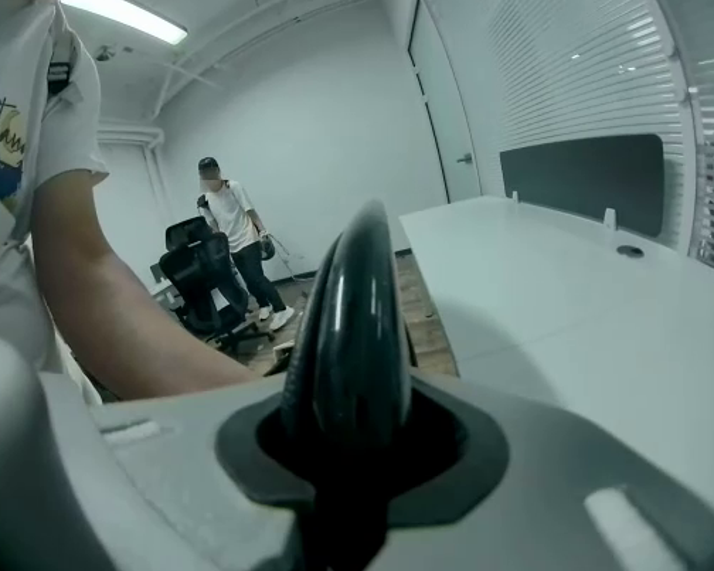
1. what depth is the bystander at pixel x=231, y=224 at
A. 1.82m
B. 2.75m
A
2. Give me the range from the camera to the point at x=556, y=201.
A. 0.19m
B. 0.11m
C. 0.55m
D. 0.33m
C
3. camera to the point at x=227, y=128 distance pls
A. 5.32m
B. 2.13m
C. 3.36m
B
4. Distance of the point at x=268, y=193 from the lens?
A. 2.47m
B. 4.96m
A
